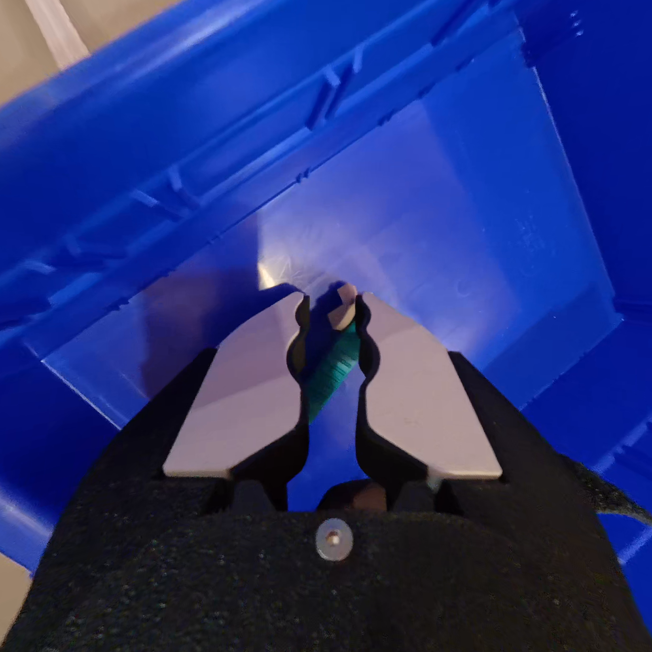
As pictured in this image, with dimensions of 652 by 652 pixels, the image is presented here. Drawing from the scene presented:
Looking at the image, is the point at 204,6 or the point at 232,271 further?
the point at 232,271

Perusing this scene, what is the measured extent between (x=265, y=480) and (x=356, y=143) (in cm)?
13.9

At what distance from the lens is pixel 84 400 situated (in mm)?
137

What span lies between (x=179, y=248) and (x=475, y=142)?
14.8 cm

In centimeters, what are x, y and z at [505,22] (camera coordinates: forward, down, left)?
(12.4, -12.3, -7.3)

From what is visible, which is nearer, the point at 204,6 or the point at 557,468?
the point at 204,6

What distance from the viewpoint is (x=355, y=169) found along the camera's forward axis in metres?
0.144

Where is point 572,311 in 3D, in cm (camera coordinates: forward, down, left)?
(19.2, -1.0, -15.2)

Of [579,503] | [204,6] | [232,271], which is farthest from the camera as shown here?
[232,271]

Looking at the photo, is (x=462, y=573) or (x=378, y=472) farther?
(x=378, y=472)

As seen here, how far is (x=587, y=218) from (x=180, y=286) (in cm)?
22.3

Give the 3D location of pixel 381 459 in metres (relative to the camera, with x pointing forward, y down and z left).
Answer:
(0.071, 0.029, -0.012)

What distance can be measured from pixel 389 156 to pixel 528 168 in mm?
80

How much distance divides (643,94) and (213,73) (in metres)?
0.183

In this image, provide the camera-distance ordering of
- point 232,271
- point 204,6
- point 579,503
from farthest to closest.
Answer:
point 232,271, point 579,503, point 204,6

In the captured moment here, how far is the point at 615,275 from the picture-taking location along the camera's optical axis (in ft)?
0.621

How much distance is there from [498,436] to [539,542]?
21mm

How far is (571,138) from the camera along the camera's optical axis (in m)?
0.161

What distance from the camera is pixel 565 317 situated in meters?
0.192

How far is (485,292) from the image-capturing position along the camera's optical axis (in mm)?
175

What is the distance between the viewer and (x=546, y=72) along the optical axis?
0.496 feet

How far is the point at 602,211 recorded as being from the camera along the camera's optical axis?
0.172m

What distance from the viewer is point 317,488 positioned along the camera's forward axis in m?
0.174
